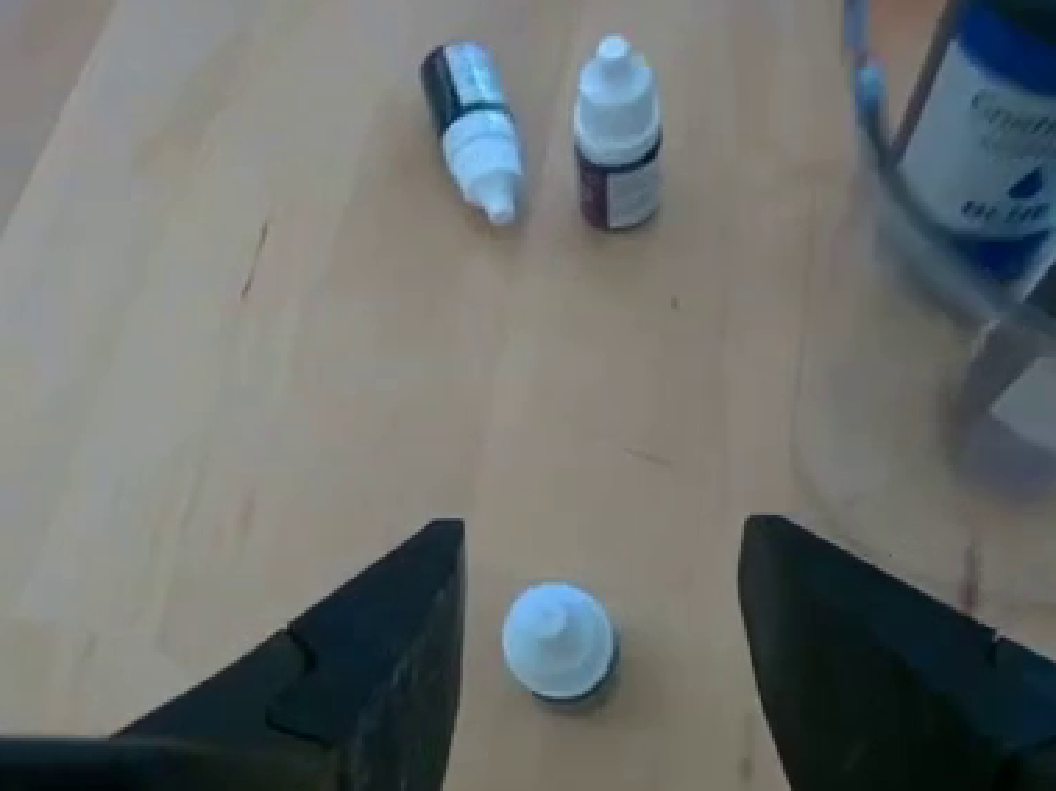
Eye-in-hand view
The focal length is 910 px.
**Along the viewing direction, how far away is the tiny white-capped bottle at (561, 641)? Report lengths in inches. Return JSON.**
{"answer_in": 5.3}

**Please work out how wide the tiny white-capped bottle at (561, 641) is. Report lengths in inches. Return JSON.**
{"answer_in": 0.7}

